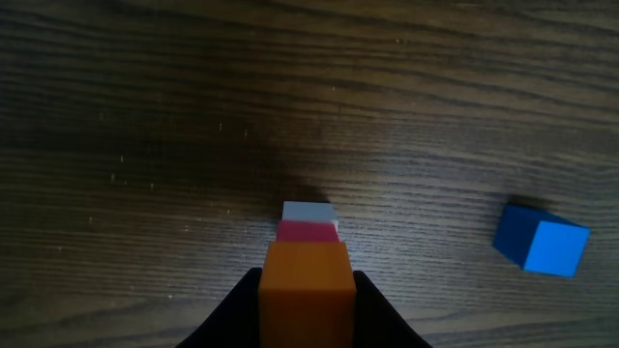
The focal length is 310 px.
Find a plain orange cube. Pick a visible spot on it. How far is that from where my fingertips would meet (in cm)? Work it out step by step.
Where the fingertips would meet: pixel (304, 290), depth ≈ 9.7 cm
Plain orange cube: pixel (306, 289), depth ≈ 8.0 cm
Ahead = object depth − fingertip depth = 8.0 − 9.7 = -1.7 cm
Right of the fingertips ≈ 0.0 cm
Down from the fingertips ≈ -0.6 cm
Straight-line distance = √(ahead² + right² + down²) = √((-1.7)² + 0.0² + (-0.6)²) = 1.8 cm
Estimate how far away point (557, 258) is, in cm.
15.0
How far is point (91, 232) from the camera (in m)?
0.168
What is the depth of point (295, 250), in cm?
9.8
